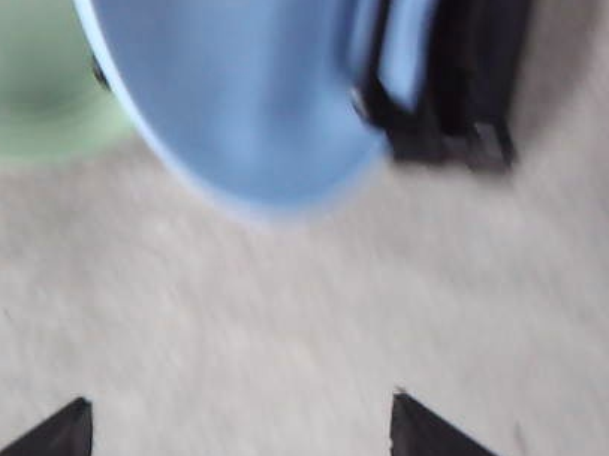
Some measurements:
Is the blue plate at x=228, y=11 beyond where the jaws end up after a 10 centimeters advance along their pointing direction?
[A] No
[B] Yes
B
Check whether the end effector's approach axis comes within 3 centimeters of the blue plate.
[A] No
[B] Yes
A
